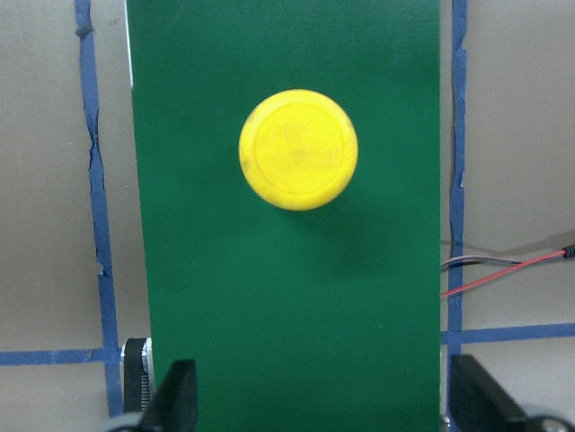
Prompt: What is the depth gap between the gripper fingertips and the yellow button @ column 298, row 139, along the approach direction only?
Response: 0.009 m ahead.

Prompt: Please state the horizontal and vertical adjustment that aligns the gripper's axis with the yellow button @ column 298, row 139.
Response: It's 0.008 m to the left and 0.086 m up in the gripper's frame.

